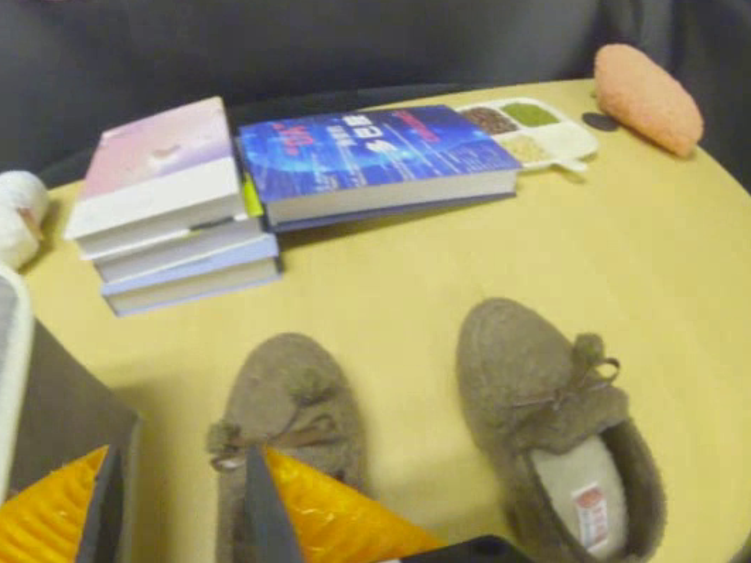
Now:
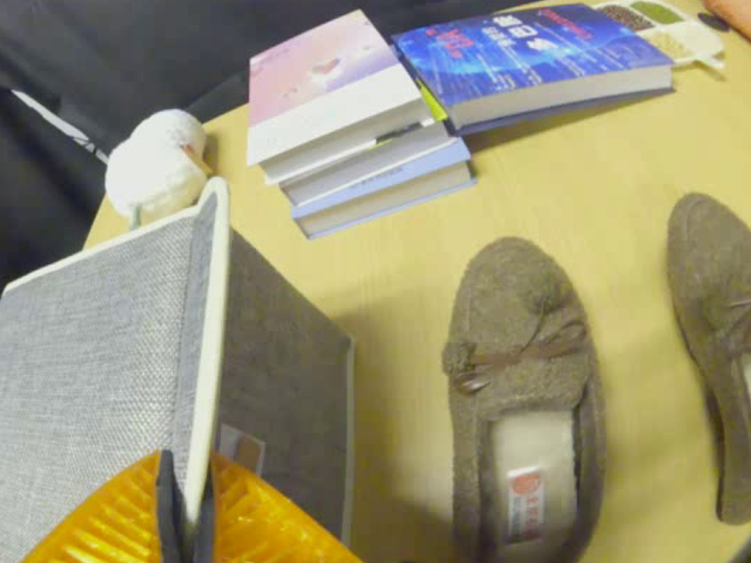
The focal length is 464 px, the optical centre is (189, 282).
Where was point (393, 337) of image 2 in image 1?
[170, 413]
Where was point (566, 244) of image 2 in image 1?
[357, 340]
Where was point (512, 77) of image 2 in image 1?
[337, 178]
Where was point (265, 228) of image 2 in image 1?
[65, 303]
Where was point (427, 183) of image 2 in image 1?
[234, 274]
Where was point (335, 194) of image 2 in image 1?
[144, 277]
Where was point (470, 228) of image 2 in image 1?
[267, 319]
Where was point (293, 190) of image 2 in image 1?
[105, 268]
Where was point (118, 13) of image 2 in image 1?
[0, 64]
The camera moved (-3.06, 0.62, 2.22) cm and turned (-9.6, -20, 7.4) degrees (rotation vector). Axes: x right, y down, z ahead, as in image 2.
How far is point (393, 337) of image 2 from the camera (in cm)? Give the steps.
Same point in image 1: (170, 413)
Lens distortion: too large to triangulate
Estimated depth ≈ 31.3 cm
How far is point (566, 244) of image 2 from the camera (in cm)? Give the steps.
Same point in image 1: (357, 340)
Lens distortion: too large to triangulate
Estimated depth ≈ 25.0 cm
